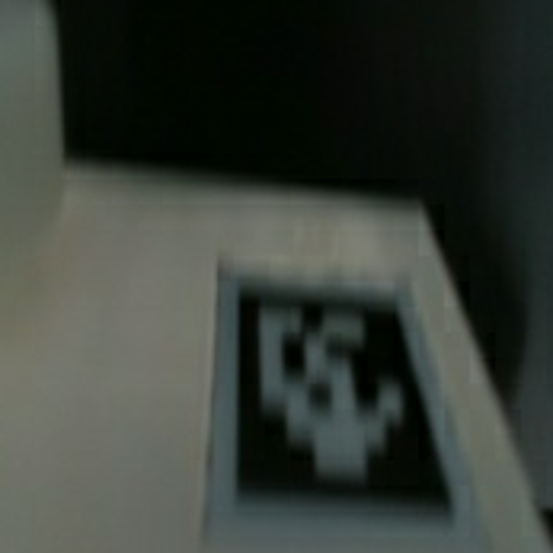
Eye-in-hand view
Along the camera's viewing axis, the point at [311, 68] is 0.09 metres out.
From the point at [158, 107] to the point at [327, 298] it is 0.04 metres.
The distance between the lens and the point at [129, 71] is 0.09 metres.
